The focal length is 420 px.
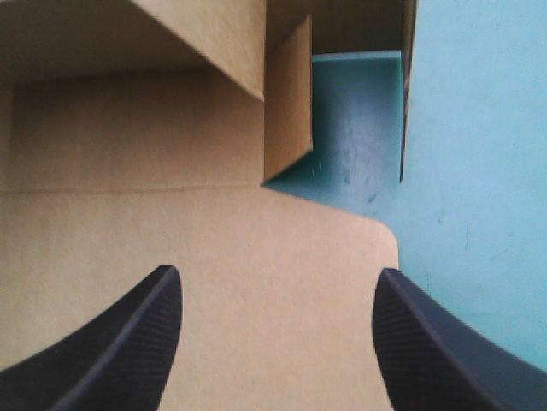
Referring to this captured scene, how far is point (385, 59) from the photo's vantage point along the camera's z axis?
314 millimetres

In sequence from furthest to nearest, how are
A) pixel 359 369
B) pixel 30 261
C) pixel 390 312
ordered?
pixel 30 261, pixel 359 369, pixel 390 312

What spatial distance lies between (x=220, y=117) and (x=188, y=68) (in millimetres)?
53

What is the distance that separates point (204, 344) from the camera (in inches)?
11.90

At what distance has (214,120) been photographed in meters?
0.338

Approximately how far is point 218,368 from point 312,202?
5.25 inches

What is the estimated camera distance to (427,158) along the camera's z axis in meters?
0.292

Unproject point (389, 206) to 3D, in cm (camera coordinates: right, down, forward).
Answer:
(8.1, 1.5, 29.2)

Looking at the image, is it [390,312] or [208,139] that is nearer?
[390,312]

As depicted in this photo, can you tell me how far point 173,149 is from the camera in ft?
1.122

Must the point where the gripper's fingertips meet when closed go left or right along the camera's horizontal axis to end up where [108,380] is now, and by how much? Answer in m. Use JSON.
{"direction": "left", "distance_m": 0.029}

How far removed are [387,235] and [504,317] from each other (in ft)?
0.275

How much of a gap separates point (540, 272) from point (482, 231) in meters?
0.040

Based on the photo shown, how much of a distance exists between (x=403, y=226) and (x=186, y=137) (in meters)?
0.180

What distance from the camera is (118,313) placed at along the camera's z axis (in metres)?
0.090

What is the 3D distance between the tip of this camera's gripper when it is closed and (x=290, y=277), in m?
0.179

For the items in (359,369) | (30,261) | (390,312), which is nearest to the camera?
(390,312)

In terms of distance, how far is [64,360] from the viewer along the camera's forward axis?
7.2 cm

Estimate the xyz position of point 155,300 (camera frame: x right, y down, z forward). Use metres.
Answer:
(-0.027, 0.026, 0.098)

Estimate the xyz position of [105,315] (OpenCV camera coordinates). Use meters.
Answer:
(-0.035, 0.027, 0.090)

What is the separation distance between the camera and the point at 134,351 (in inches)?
3.39

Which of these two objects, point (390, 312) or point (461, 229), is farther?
point (461, 229)

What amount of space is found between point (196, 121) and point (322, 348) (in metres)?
0.196

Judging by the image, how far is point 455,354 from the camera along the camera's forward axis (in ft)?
0.253

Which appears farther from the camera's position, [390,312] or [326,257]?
[326,257]

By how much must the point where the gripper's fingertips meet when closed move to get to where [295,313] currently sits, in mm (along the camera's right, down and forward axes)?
(14, 56, 169)

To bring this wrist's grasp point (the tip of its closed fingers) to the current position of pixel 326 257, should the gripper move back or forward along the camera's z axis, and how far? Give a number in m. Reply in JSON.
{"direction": "forward", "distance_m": 0.172}
